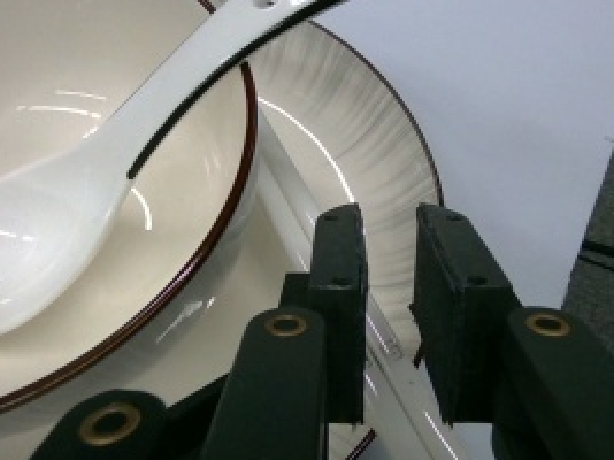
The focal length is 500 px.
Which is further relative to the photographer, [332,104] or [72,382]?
[332,104]

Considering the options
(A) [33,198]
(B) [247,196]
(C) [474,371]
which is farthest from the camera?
(A) [33,198]

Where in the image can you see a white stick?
[304, 221]

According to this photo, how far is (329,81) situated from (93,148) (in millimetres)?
80

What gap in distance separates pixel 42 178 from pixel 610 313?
0.909m

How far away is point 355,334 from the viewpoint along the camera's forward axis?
0.251ft

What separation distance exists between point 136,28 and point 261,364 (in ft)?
0.324

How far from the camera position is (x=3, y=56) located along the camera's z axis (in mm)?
134

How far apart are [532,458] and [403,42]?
0.598 ft

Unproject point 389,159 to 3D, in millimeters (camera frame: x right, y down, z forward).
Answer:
(27, -22, 157)

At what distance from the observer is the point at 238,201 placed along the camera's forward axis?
0.306ft

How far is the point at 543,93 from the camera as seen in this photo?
19.8cm

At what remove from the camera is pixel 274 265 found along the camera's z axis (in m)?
0.155

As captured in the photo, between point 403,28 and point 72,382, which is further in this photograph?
point 403,28

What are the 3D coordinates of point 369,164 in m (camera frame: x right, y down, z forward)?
(0.021, -0.022, 0.162)

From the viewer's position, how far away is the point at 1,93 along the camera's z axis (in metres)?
0.138

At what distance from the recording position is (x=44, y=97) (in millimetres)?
140

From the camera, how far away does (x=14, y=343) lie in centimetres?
13.1
